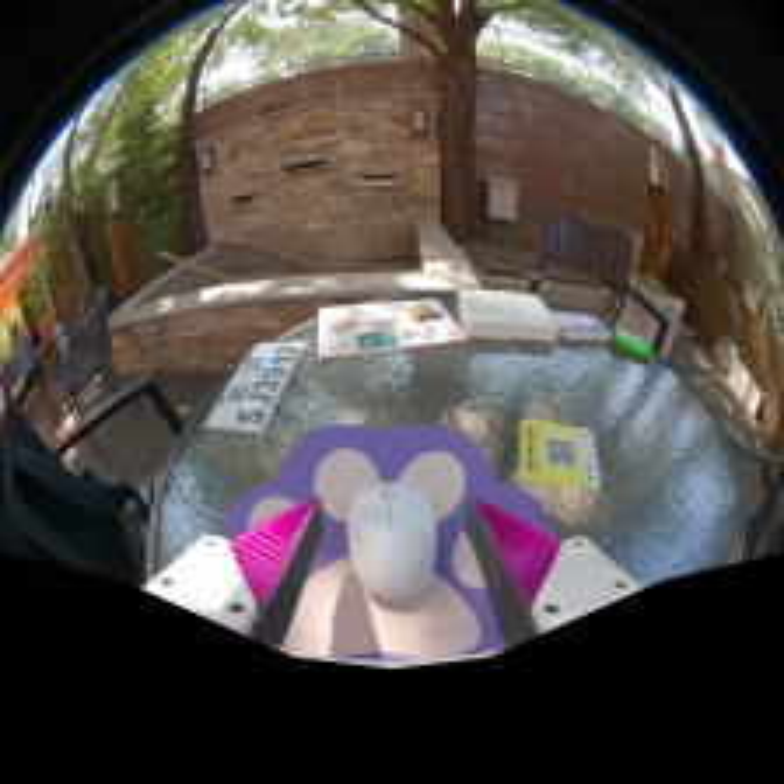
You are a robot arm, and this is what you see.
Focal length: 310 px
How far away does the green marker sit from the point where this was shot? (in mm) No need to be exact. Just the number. 408
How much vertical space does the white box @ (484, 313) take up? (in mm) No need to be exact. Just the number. 31
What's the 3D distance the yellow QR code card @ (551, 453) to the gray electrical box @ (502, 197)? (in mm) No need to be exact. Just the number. 3111
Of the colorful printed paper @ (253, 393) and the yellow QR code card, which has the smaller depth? yellow QR code card
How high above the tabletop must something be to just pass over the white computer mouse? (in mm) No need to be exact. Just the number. 45
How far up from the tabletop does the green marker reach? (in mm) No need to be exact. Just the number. 22
